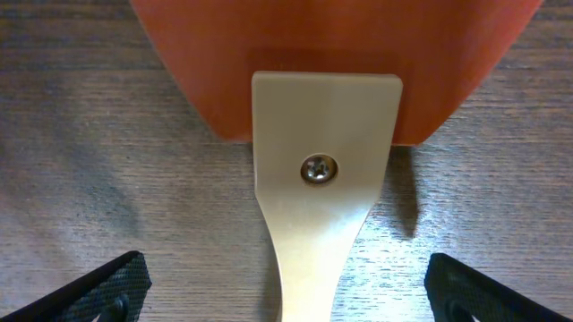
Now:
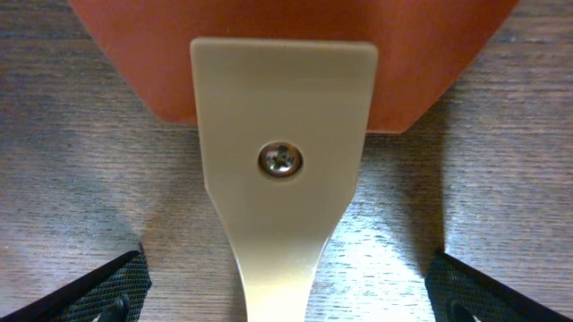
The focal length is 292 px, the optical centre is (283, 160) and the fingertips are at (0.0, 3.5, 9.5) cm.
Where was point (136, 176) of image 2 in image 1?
[185, 184]
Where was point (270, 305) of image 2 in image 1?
[302, 299]
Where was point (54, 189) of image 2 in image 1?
[110, 196]
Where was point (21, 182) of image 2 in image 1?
[83, 191]
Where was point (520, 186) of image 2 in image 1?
[517, 187]
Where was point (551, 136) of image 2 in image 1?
[542, 145]
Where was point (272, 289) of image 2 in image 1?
[305, 282]
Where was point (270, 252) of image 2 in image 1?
[305, 250]
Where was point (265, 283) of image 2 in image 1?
[299, 277]
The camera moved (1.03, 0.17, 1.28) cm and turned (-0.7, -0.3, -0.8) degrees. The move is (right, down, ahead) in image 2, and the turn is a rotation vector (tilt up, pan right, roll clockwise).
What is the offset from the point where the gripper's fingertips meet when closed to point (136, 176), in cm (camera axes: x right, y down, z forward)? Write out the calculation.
In image 1: (185, 184)
Lens distortion: small
With the camera's turn undone = (185, 184) rotated by (0.7, 0.3, 0.8) degrees = (186, 179)
Parallax in x = 186 - 136 = 50 px
Pixels from centre = 186 - 283 = -97 px
Depth = (focal length * move right - pixels from centre * move ahead) / parallax = (292 * 1.03 - (-97) * 1.28) / 50 = (300.76 - (-124.16)) / 50 = 424.92 / 50 = 8.5 cm
Right of the camera = (x - centre x) * depth / focal length = (136 - 283) * 8.5 / 292 = -4.3 cm
Down from the camera = (y - centre y) * depth / focal length = (176 - 160) * 8.5 / 292 = 0.5 cm
From the fingertips = (right, down, depth) - fingertips = (-4.3, 0.5, 8.5) - (0.0, 3.5, 9.5) = (-4.3, -3.0, -1.0) cm
If I closed now, would that point be between the fingertips? no
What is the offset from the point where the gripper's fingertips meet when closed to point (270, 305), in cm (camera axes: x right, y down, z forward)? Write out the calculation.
In image 1: (302, 299)
Lens distortion: small
With the camera's turn undone = (302, 299) rotated by (0.7, 0.3, 0.8) degrees = (302, 295)
Parallax in x = 302 - 270 = 32 px
Pixels from centre = 302 - 283 = 19 px
Depth = (focal length * move right - pixels from centre * move ahead) / parallax = (292 * 1.03 - 19 * 1.28) / 32 = (300.76 - 24.32) / 32 = 276.44 / 32 = 8.6 cm
Right of the camera = (x - centre x) * depth / focal length = (270 - 283) * 8.6 / 292 = -0.4 cm
Down from the camera = (y - centre y) * depth / focal length = (305 - 160) * 8.6 / 292 = 4.3 cm
From the fingertips = (right, down, depth) - fingertips = (-0.4, 4.3, 8.6) - (0.0, 3.5, 9.5) = (-0.4, 0.8, -0.9) cm
If I closed now, would that point be between the fingertips? yes
